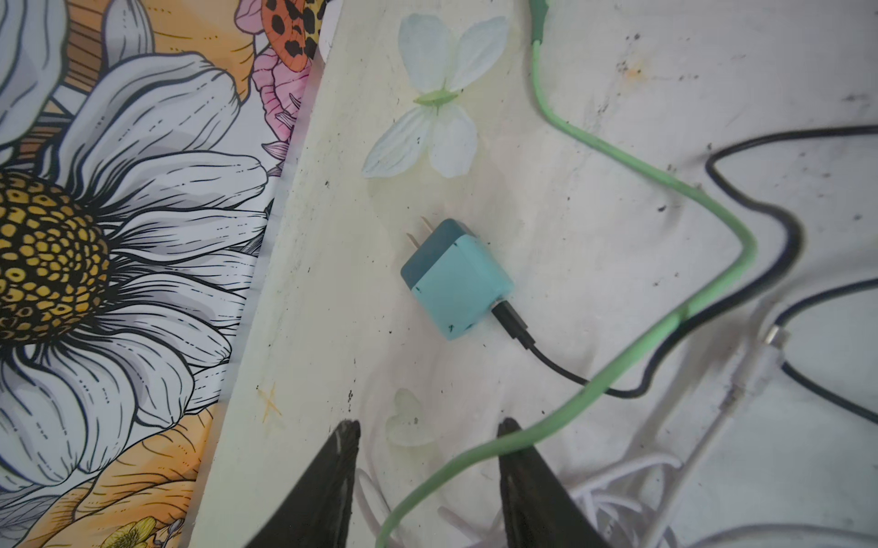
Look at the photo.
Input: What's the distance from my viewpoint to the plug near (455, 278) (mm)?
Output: 150 millimetres
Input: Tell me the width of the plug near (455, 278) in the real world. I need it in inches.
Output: 1.7 inches
